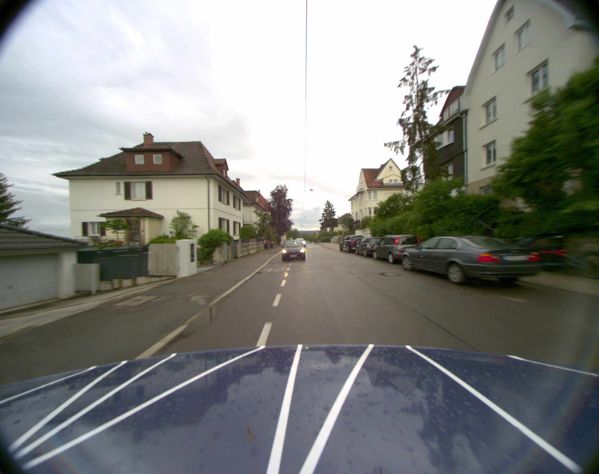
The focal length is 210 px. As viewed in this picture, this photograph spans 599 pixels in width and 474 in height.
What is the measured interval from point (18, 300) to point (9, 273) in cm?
108

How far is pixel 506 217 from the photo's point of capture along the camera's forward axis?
418 inches

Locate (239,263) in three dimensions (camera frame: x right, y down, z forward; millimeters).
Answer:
(-4006, 1548, 13755)

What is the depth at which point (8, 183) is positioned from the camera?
22954 mm

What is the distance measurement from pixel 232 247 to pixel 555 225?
1555 centimetres

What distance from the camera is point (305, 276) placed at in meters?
9.00

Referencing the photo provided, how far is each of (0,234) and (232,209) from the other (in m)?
16.6

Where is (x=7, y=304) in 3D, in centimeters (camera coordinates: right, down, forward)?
(-1086, 238, 778)

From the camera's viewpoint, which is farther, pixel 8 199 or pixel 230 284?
pixel 8 199

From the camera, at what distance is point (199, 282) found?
8121 mm

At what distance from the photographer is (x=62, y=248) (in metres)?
8.91

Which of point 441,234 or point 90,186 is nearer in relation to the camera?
point 441,234

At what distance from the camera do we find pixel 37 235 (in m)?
8.55

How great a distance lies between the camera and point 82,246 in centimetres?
952

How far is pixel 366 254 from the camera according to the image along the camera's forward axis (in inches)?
588

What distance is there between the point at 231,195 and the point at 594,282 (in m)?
24.3

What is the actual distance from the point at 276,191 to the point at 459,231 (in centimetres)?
3821

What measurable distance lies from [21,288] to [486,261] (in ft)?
52.1

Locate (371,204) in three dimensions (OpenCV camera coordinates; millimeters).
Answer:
(14057, -6887, 41626)

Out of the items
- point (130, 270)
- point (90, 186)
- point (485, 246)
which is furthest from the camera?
point (90, 186)

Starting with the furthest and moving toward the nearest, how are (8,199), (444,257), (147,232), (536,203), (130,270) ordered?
1. (8,199)
2. (147,232)
3. (130,270)
4. (536,203)
5. (444,257)

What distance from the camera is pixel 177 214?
1817cm
